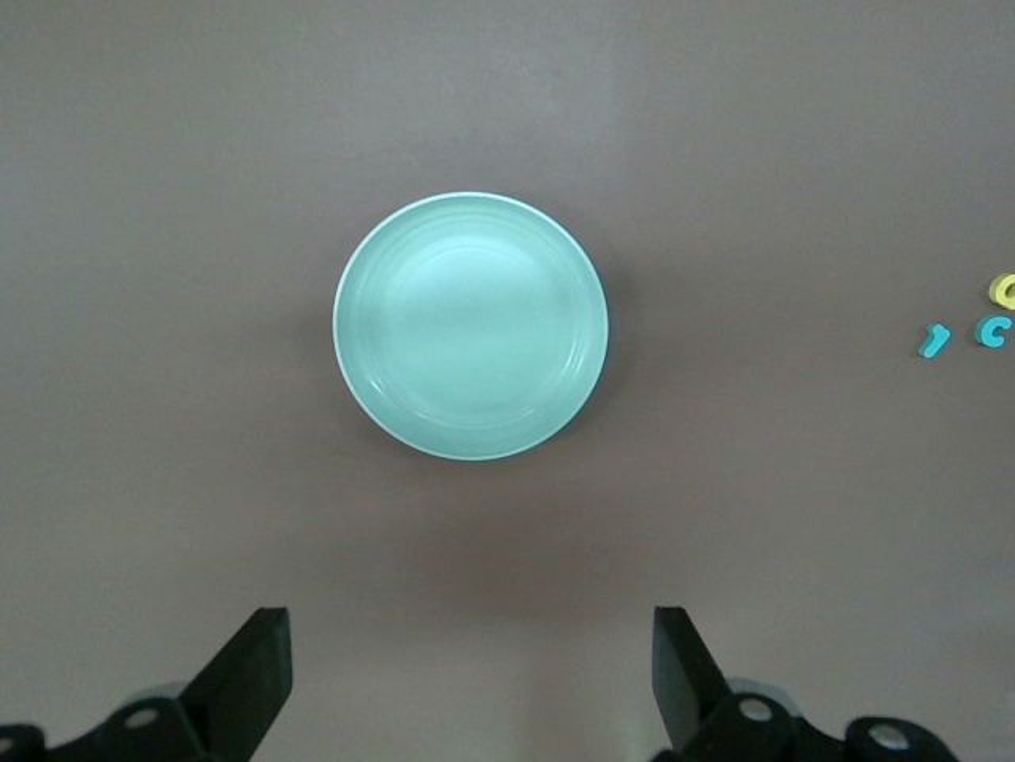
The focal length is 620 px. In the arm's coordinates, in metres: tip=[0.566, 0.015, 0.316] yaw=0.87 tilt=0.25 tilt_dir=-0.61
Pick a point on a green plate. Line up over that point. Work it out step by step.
Green plate: at (468, 324)
Going straight down, the gripper lands at: (487, 328)
Error right in the image ≈ -0.014 m
Error up in the image ≈ 0.004 m
Image right, in the arm's axes = (cos(yaw), sin(yaw)) = (cos(0.87), sin(0.87)) = (0.645, 0.764)
Image up, in the arm's axes = (-sin(yaw), cos(yaw)) = (-0.764, 0.645)
Move = error right × image right + error up × image up = -0.014 × (0.645, 0.764) + 0.004 × (-0.764, 0.645) = (-0.012, -0.008) m
Goal = tip + move = (0.566, 0.015) + (-0.012, -0.008) = (0.554, 0.007) m
Distance to move = √((-0.012)² + (-0.008)²) = 0.014 m
Lined up before the move (within 0.02 m)? 0.014 < 0.02, so yes
